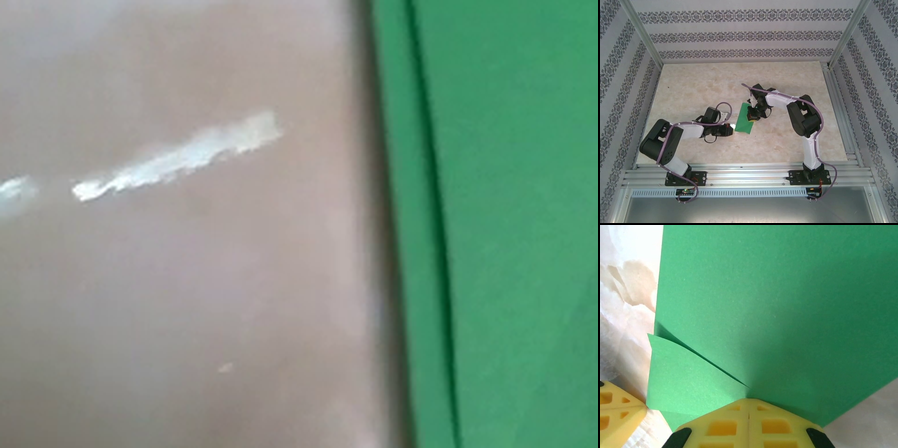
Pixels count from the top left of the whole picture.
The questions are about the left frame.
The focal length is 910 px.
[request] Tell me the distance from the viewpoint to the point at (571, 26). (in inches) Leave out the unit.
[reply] 4.1
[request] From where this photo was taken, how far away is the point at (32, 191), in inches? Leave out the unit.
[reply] 3.0
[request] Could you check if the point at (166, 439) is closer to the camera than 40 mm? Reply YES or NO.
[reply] NO.
